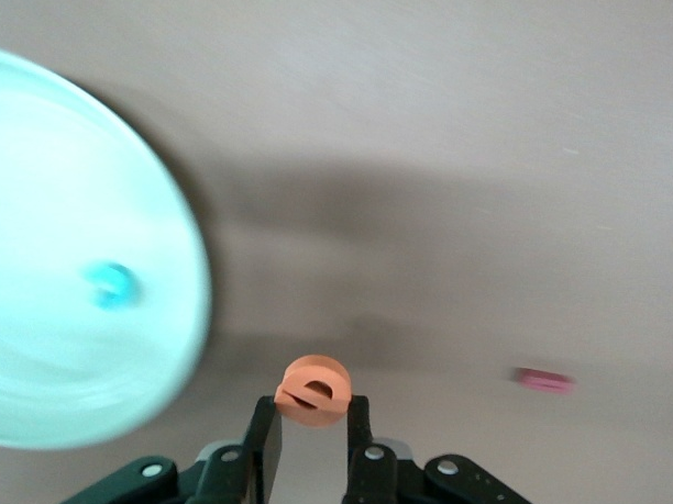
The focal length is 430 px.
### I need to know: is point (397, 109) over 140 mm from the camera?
Yes.

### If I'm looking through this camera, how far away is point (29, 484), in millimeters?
About 269 mm.

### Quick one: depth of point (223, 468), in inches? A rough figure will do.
About 4 in from the camera.

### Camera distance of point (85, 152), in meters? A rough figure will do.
Somewhere near 0.20 m.

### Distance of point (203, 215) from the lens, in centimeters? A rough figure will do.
The depth is 22 cm.

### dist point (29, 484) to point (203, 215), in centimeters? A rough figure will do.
Roughly 22 cm in a straight line.

